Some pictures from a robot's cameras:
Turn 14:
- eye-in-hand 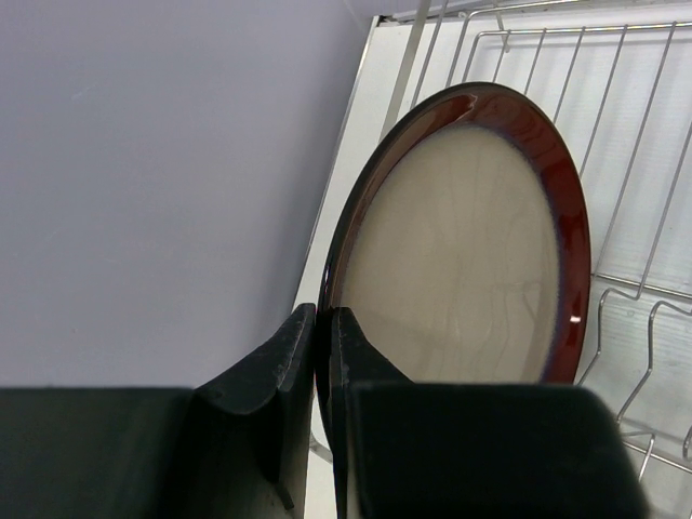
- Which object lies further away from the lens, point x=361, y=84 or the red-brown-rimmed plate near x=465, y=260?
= point x=361, y=84
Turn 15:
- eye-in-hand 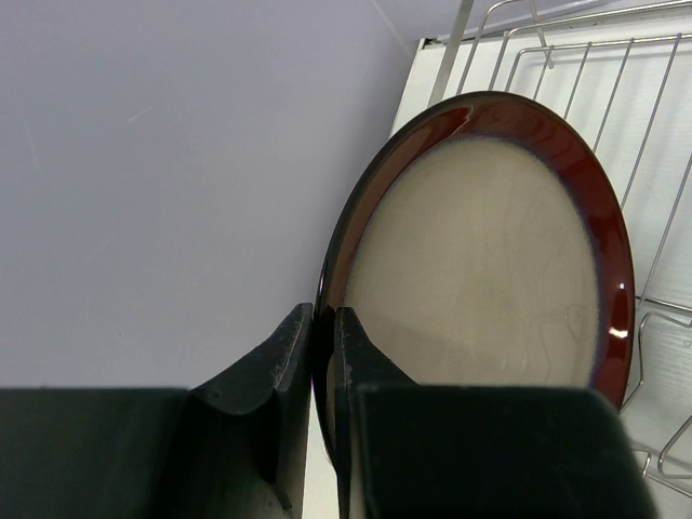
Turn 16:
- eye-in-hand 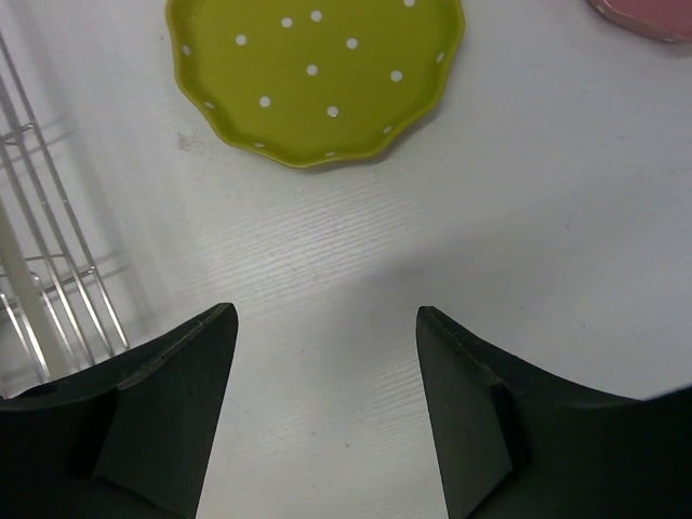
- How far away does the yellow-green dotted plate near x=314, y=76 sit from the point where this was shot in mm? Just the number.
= 286
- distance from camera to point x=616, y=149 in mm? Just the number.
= 279
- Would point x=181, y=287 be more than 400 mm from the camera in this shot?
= No
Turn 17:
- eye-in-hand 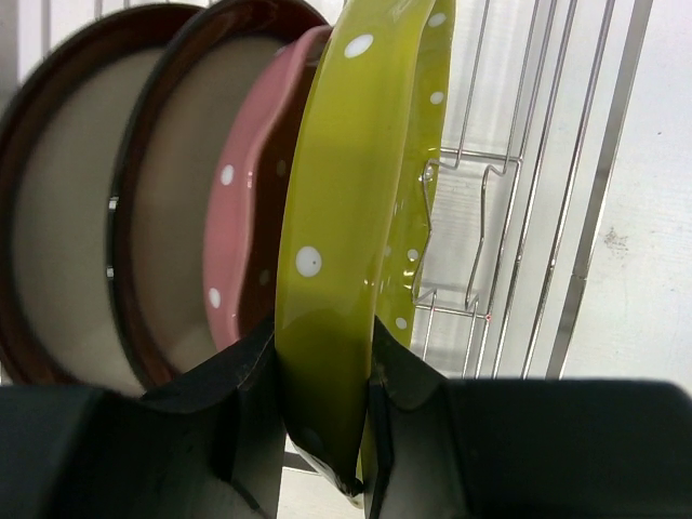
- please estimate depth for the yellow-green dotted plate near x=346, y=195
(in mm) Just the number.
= 92
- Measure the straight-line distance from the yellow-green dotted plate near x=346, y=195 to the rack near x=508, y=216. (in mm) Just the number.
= 244
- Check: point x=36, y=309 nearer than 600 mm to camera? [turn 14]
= Yes
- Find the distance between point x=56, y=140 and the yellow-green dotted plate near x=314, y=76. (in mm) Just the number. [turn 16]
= 198
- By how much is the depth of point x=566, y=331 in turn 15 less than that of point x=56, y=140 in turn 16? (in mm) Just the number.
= 85
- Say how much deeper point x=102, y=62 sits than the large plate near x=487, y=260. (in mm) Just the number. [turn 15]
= 111
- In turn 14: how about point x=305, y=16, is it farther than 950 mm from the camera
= No
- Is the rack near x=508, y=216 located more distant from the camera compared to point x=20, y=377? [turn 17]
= Yes
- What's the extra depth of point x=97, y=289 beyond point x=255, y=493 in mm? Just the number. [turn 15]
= 271
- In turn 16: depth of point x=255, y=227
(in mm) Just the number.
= 301
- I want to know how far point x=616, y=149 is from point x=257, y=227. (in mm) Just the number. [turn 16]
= 249
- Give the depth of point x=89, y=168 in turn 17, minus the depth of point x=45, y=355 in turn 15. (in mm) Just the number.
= -167
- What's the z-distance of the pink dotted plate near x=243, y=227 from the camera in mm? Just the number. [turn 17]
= 130
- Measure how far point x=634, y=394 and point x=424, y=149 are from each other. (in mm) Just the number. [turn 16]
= 219
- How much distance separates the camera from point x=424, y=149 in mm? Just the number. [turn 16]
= 289
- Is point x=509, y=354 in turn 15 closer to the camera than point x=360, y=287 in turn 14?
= No
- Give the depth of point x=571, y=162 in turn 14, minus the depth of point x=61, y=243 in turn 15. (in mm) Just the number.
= -75
